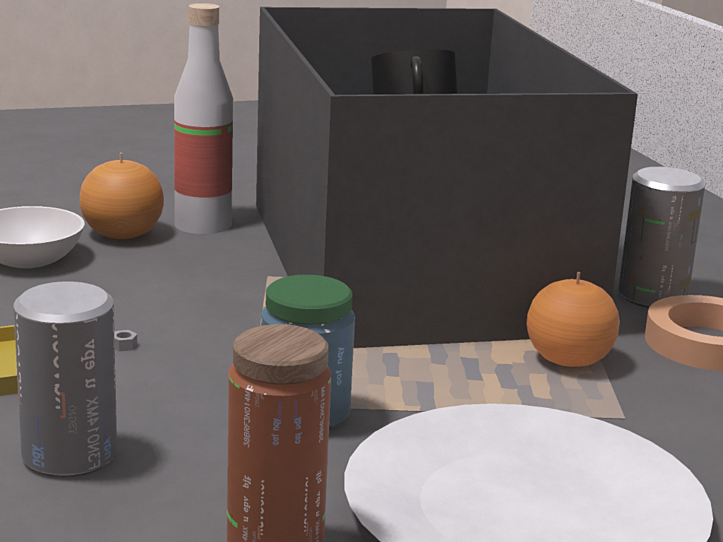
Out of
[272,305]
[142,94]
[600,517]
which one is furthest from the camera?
[142,94]

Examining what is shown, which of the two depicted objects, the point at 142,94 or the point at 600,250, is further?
the point at 142,94

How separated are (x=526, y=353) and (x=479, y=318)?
5.0 centimetres

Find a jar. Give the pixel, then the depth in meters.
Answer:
[278,435], 0.778 meters

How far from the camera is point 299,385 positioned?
0.77 metres

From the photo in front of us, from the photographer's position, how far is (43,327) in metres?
0.87

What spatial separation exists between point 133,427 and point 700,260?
66.3 cm

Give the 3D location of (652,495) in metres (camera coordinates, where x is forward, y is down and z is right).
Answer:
(0.907, 0.154, 0.199)

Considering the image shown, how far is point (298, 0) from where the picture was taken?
4207mm

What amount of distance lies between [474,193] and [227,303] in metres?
0.26

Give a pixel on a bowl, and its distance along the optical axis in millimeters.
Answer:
[37,230], 1319 millimeters

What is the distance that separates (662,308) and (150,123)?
0.83 m

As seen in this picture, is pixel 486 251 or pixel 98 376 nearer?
pixel 98 376

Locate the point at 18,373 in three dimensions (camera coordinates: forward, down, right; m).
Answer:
(0.896, 0.070, -0.232)

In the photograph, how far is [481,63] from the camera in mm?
1458

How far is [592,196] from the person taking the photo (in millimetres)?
1125

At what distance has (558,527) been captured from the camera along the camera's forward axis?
0.87 metres

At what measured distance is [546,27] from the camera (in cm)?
197.0

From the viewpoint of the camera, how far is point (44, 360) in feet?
2.87
